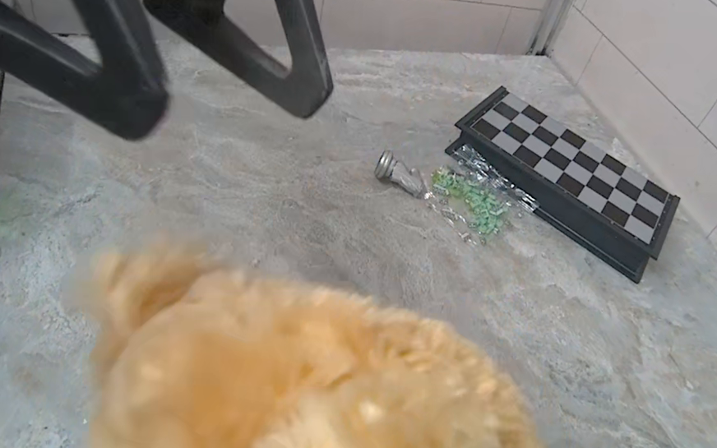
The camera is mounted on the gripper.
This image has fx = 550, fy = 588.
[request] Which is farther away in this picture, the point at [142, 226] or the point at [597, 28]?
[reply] the point at [597, 28]
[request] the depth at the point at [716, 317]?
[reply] approx. 0.544 m
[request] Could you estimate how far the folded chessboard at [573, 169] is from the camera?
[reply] approx. 0.592 m
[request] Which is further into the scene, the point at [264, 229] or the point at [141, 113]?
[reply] the point at [264, 229]
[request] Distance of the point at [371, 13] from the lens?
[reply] approx. 0.783 m
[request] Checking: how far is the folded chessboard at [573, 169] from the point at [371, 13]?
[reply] approx. 0.370 m
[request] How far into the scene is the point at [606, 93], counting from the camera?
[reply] approx. 0.779 m
